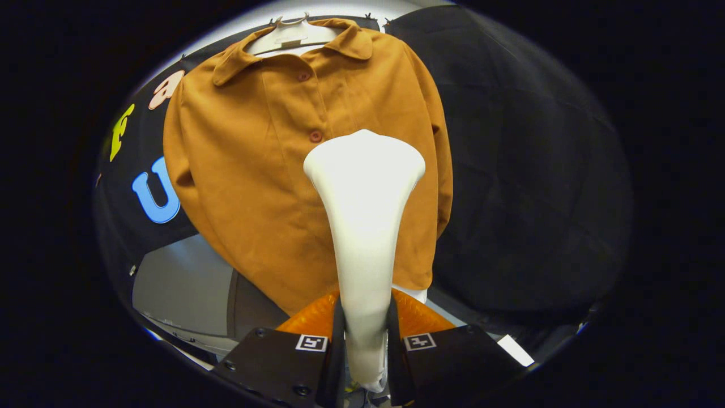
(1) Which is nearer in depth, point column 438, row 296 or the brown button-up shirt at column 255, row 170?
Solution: brown button-up shirt at column 255, row 170
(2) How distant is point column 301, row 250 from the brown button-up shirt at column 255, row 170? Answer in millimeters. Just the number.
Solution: 144
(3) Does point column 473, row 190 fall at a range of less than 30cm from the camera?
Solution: no
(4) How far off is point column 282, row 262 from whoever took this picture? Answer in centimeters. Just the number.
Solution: 24.6
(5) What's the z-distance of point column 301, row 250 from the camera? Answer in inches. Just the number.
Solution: 10.1
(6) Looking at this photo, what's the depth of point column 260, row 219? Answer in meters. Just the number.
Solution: 0.218
